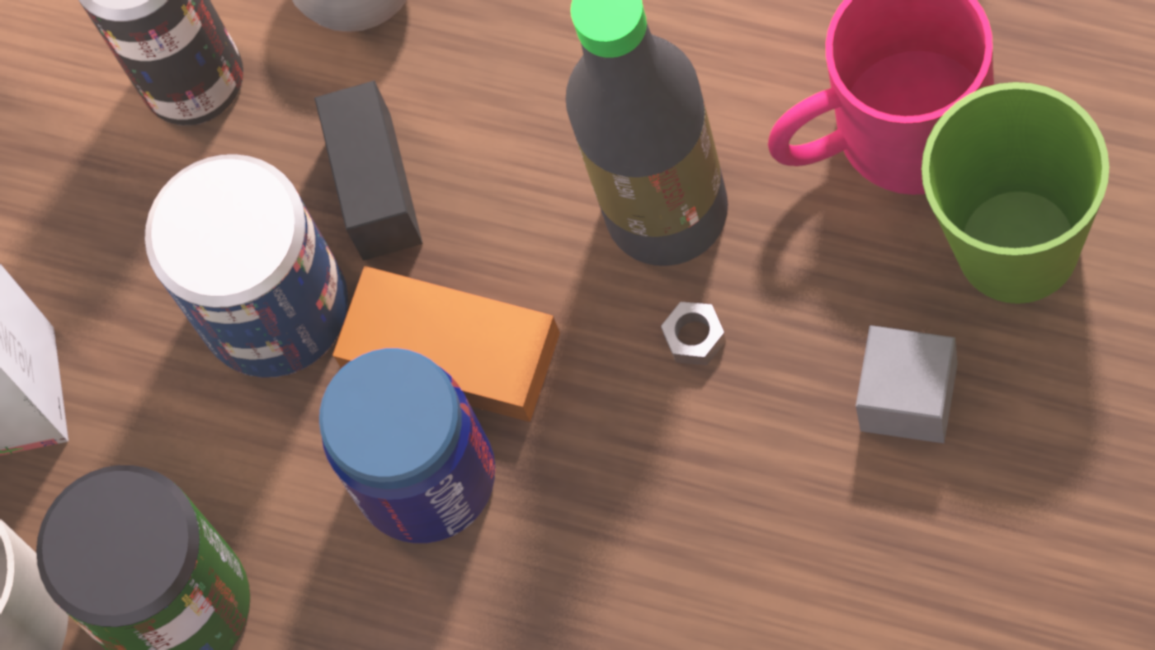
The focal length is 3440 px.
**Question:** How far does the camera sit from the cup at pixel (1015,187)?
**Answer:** 1.62 meters

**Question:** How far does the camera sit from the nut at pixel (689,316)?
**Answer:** 1.62 meters

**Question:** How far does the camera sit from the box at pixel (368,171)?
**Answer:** 1.63 meters

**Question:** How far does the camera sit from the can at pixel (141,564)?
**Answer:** 1.51 meters

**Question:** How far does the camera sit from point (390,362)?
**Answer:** 1.54 meters

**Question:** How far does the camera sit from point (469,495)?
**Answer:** 1.58 meters

